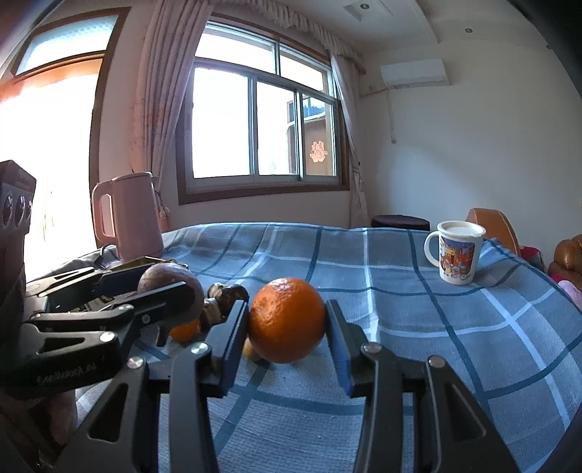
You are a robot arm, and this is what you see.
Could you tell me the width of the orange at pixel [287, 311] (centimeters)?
4 cm
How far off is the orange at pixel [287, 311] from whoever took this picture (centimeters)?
10 cm
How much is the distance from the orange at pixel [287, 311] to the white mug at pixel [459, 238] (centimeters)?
33 cm
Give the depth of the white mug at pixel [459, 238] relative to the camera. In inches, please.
11 in
